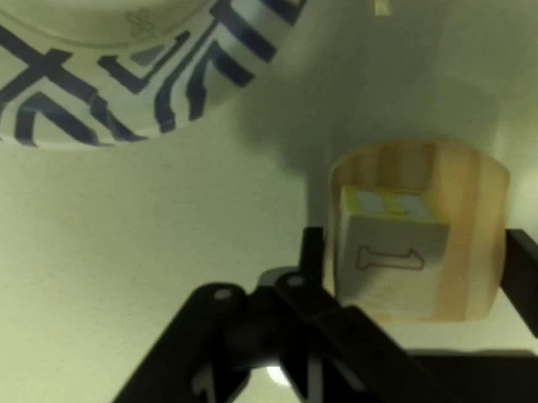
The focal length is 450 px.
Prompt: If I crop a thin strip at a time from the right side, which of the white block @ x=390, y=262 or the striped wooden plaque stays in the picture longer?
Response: the white block

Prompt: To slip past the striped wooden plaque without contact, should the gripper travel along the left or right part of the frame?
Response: left

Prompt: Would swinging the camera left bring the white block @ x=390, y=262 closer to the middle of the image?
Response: no

